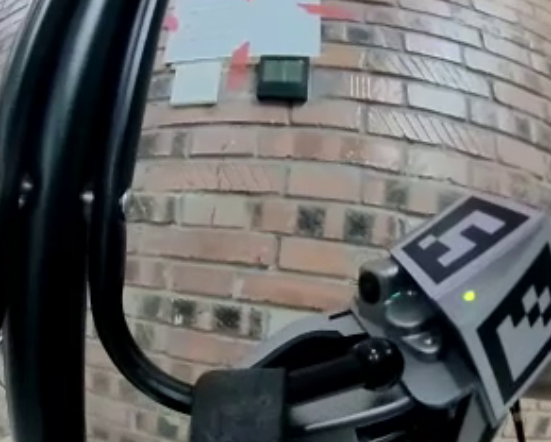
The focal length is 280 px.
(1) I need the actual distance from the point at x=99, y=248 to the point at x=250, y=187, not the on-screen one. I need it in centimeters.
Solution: roughly 39.8 cm
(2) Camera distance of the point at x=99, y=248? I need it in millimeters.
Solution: roughly 86 mm
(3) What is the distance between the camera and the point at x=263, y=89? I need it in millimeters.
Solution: roughly 500 mm
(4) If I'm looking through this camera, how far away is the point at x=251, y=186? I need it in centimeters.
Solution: roughly 48.0 cm
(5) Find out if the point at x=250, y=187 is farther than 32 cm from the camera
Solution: yes
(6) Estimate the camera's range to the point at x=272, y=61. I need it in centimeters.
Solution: roughly 51.2 cm
